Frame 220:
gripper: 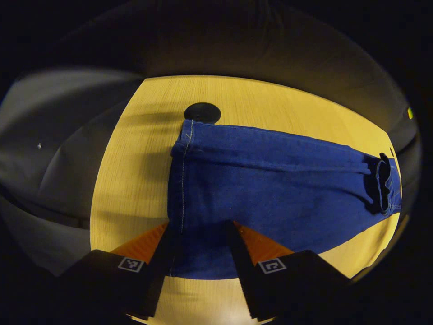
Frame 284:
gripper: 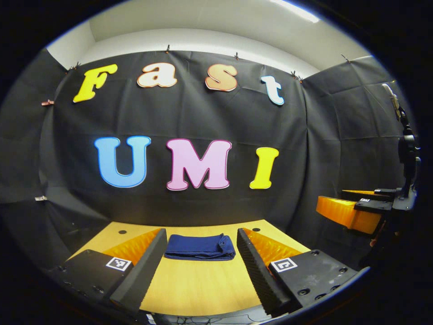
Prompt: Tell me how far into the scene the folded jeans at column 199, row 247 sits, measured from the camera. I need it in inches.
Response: 25.1 in

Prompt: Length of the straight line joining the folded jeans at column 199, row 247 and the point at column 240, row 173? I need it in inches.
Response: 22.1 in

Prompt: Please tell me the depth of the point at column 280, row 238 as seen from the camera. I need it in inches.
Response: 28.6 in

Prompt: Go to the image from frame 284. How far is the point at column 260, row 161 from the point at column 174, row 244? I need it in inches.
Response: 31.1 in

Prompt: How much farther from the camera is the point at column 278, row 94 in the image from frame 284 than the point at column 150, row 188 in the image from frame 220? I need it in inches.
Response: 31.0 in

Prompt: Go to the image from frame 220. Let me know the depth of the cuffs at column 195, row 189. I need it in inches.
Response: 6.1 in

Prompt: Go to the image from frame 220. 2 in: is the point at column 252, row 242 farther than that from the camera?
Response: yep

